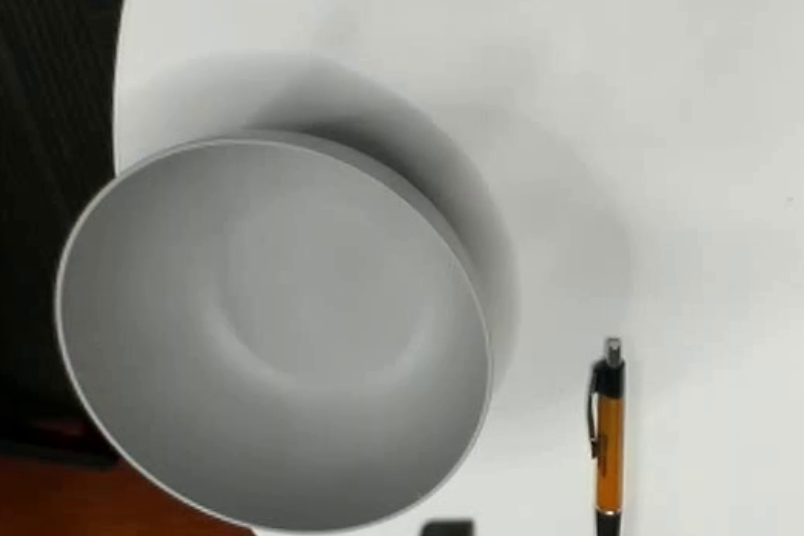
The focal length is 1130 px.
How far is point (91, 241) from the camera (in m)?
0.414
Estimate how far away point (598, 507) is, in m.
0.539
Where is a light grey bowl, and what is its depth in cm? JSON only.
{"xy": [271, 328], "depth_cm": 49.7}
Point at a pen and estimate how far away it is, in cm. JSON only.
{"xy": [607, 375], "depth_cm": 50.6}
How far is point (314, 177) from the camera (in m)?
0.458
